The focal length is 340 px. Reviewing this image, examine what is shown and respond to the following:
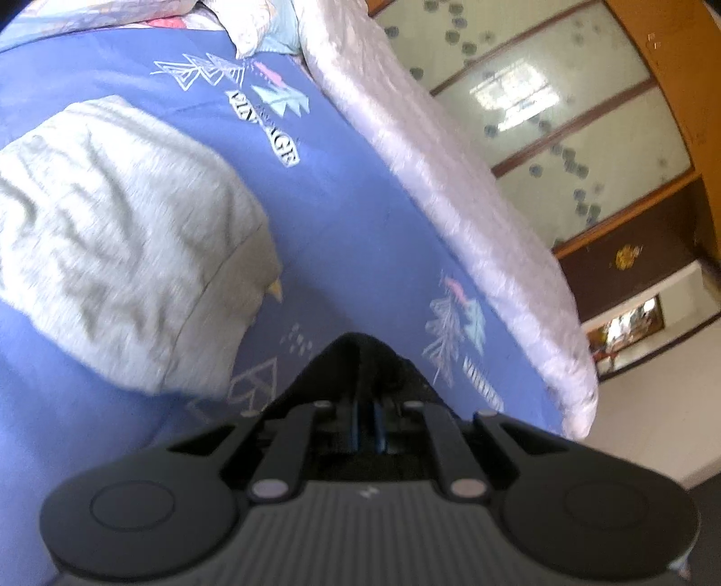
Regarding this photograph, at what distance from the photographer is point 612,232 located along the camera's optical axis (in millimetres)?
1867

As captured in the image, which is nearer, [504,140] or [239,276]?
[239,276]

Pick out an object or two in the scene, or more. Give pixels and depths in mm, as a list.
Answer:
- blue printed bedspread (343,212): 497 mm
- crumpled grey knit garment (122,243): 179 mm

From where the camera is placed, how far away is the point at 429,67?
1.563 m

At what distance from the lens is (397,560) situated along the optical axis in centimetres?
4.1

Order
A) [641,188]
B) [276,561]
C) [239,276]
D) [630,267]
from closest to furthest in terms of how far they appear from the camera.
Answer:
[276,561] → [239,276] → [641,188] → [630,267]

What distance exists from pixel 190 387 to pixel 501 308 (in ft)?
2.570

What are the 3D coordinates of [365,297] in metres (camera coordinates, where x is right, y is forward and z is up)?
(-0.006, 0.450, 0.021)

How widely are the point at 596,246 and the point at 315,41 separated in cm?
222.0

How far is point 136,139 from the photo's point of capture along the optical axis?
0.196m

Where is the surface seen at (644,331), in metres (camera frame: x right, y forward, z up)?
(3.295, 3.029, -0.219)

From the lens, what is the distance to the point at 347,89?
661 millimetres

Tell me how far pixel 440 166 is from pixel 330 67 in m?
0.389

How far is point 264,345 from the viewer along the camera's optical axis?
0.300 metres

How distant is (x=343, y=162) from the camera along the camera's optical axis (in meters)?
0.568

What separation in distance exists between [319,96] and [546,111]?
1.598 m

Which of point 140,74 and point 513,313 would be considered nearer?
point 140,74

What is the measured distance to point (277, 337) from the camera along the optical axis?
0.315 m
